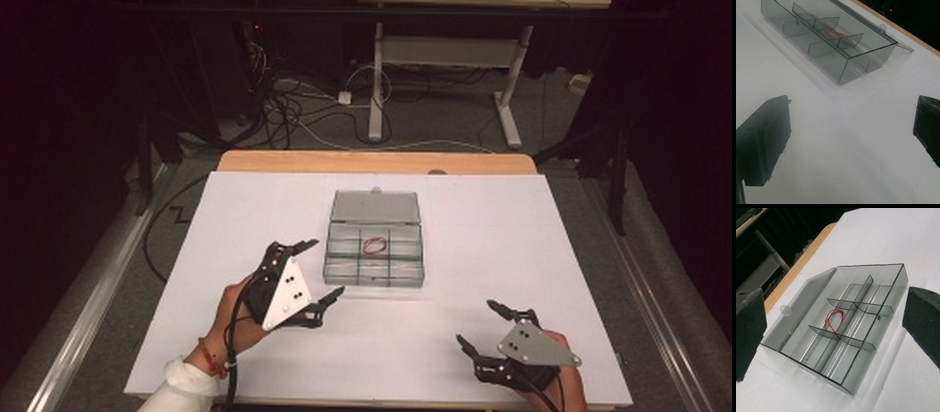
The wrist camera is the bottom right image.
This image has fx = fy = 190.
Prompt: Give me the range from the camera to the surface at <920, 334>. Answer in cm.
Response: 9.5 centimeters

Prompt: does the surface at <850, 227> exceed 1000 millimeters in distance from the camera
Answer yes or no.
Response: No

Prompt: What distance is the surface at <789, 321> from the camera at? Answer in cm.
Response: 37.6 centimeters

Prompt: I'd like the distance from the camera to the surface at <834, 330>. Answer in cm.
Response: 30.2 centimeters

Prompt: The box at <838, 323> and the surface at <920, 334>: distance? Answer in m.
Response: 0.217 meters

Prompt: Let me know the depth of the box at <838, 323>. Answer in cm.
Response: 30.8 centimeters

